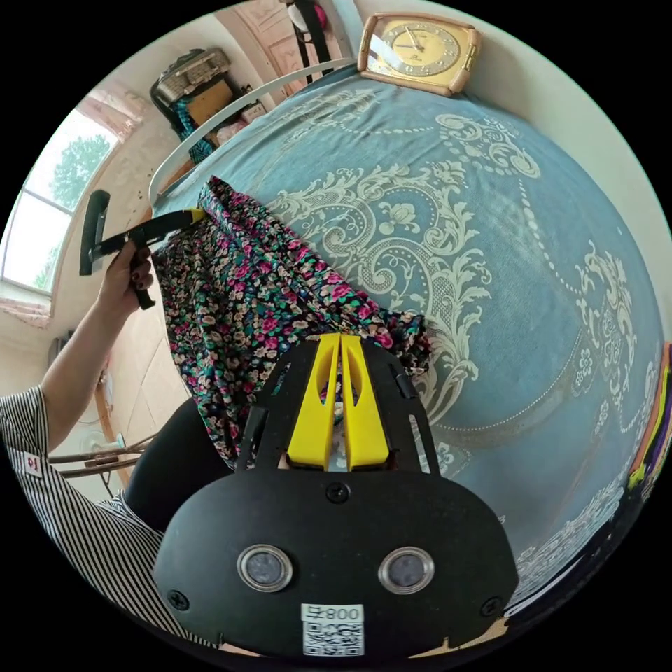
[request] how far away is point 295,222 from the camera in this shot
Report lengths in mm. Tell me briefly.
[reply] The camera is separated from point 295,222 by 266 millimeters.
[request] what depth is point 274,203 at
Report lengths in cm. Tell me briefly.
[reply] From the lens, point 274,203 is about 28.1 centimeters away.
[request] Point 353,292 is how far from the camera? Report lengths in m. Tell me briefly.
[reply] The z-distance from the camera to point 353,292 is 0.208 meters.
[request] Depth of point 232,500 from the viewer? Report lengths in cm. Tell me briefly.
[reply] From the lens, point 232,500 is about 3.9 centimeters away.
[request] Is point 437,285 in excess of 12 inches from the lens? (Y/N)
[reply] N
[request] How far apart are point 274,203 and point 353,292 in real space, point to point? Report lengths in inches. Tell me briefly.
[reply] Taking depth into account, point 274,203 and point 353,292 are 9.4 inches apart.
